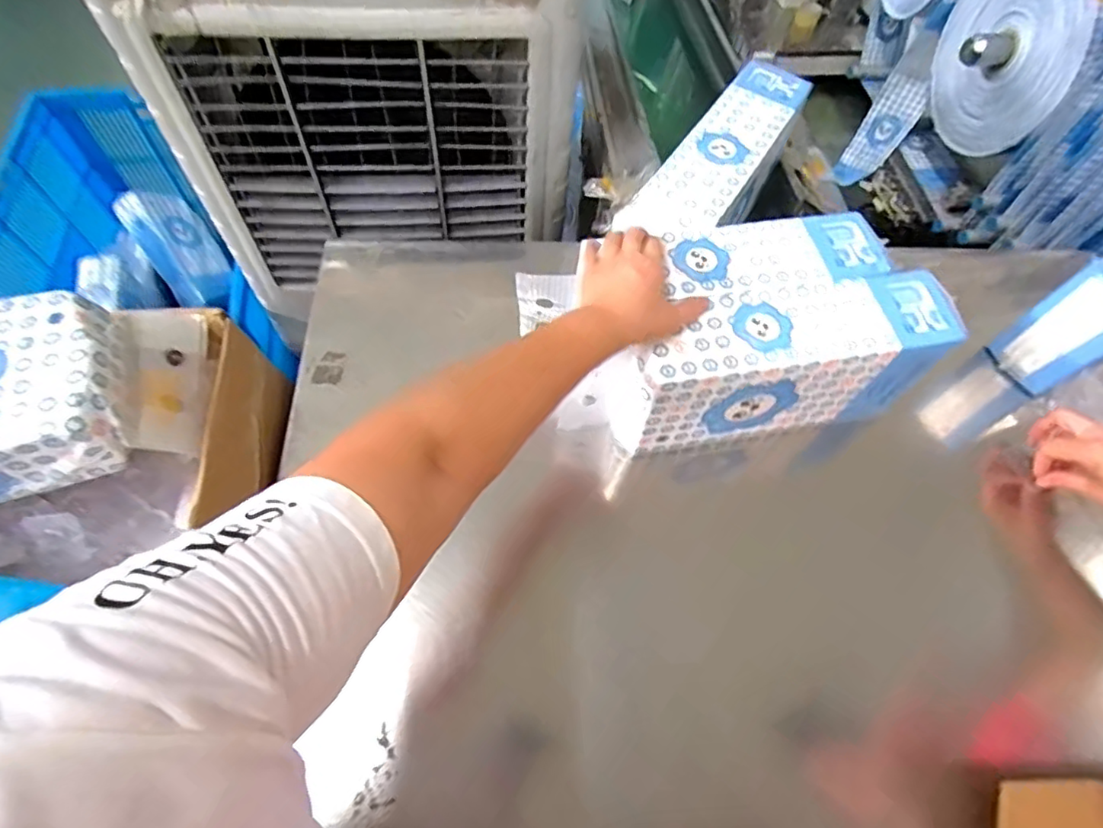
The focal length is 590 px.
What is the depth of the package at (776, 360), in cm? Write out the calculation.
Edge pixels: (586, 389), (966, 328)
True size ≈ 41.8 cm
Size in pixels = √((966 − 586)² + (389 − 328)²) = 385 px
Distance from the camera = focal length × true size / size in pixels = 590 × 41.8 / 385 = 64.1 cm
